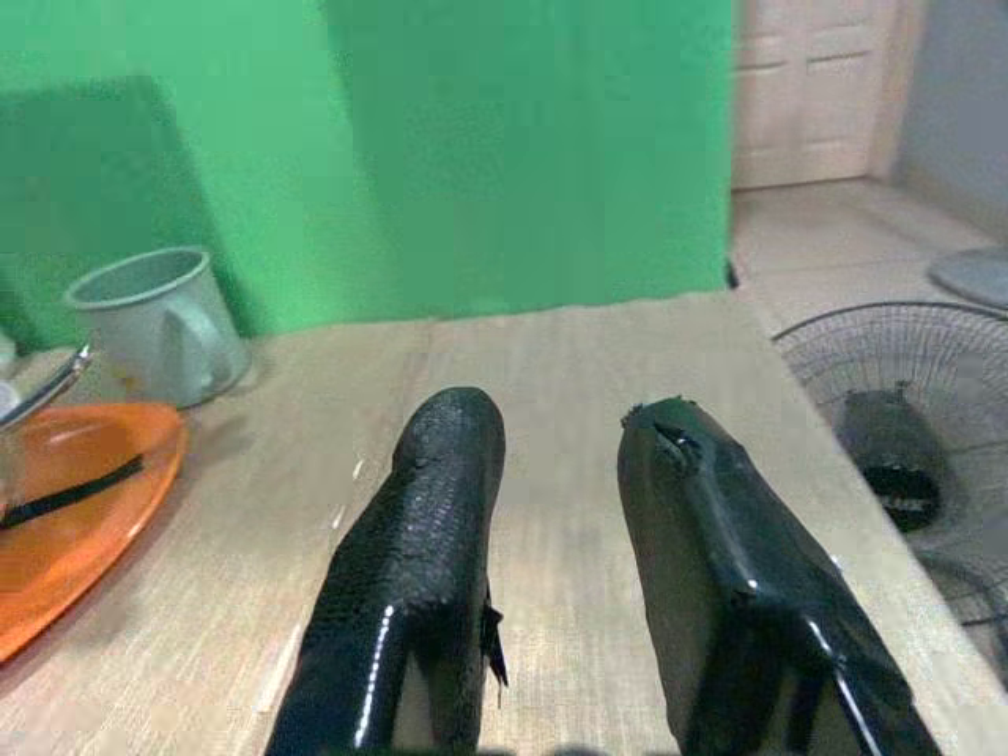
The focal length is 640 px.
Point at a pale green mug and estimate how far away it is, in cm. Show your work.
Position in the image: (159, 323)
Endpoints: (103, 354), (225, 305)
Span in the image = √((225 − 103)² + (354 − 305)²) = 131 px
True span ≈ 7.7 cm
Depth = focal length × true span / span in the image = 640 × 7.7 / 131 = 37.6 cm
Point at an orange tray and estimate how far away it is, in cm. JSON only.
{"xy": [81, 507], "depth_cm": 31.7}
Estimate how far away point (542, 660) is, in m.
0.22
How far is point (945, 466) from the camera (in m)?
0.82
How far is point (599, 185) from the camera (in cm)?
41.4
